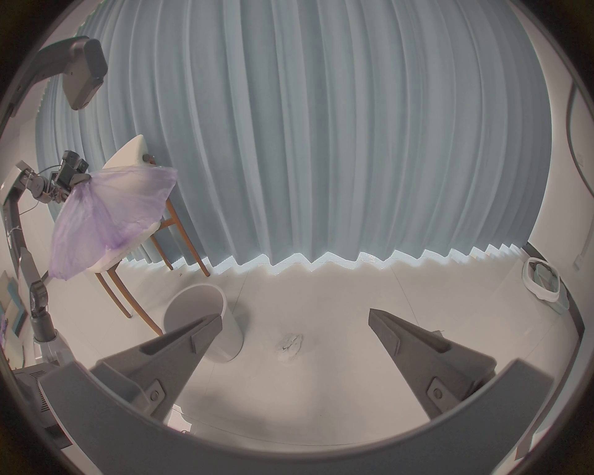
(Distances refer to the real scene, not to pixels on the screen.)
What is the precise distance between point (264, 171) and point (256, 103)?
26.1cm

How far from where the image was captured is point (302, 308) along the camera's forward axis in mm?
658

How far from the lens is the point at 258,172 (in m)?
0.571

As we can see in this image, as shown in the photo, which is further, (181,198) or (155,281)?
(155,281)

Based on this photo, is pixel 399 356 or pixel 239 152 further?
pixel 239 152

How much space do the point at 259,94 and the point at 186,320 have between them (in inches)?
33.43

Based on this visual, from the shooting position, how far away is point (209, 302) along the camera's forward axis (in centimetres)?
52.6

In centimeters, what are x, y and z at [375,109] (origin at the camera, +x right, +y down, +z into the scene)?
(28.6, -46.4, 44.8)

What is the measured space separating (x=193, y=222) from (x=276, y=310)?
602mm

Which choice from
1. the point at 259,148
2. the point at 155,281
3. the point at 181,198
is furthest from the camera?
the point at 155,281

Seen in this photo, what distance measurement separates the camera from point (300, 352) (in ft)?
1.628

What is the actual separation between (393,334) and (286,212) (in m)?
0.735

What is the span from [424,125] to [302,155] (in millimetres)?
522

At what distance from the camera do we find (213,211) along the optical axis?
795 millimetres

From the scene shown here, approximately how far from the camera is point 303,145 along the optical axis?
0.551 m

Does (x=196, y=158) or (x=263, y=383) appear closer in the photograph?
(x=263, y=383)

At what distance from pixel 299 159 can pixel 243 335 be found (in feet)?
2.413

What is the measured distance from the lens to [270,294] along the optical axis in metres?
0.740

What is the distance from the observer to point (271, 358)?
1.580 ft

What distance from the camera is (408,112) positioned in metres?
0.422

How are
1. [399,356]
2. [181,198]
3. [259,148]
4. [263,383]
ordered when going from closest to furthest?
[399,356] < [263,383] < [259,148] < [181,198]

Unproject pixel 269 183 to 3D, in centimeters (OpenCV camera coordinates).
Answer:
(-11.3, -23.1, 65.3)

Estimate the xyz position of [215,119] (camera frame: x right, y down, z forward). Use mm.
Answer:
(-314, -460, 494)
